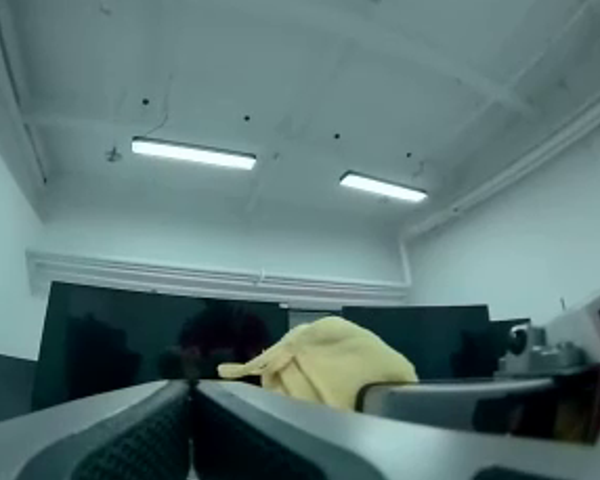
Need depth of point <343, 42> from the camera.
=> about 257.6 cm
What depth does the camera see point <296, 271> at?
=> about 436.9 cm
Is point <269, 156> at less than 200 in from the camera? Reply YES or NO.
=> YES
